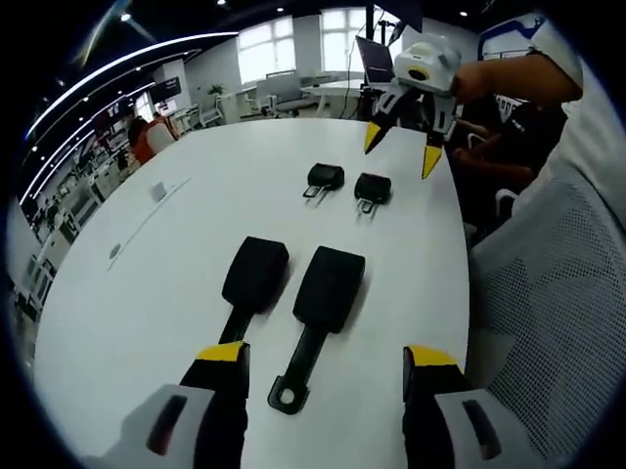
[INFO] the surface at (276, 232) depth (from camera): 26.2 centimetres
[INFO] nearest pick (the surface at (210, 214), the surface at (424, 117)): the surface at (424, 117)
[INFO] the surface at (391, 315) depth: 18.3 centimetres
